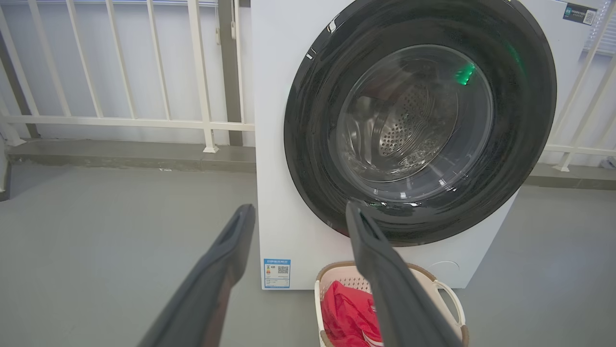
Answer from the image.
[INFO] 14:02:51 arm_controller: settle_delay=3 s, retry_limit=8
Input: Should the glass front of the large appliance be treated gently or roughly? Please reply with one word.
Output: Gently
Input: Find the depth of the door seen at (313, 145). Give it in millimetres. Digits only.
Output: 421
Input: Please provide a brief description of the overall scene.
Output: A white front-loading washing machine with a dark round door stands on a grey floor, with a pale railing behind it. A light-coloured basket holding red fabric sits in front of the machine, and two dark gripper fingers extend into view from the bottom.
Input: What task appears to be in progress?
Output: The gripper appears to be doing laundry, with red fabric in a basket at the washing machine.
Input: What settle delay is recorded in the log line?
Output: 3 s
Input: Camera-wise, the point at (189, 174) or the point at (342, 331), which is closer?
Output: point at (342, 331)
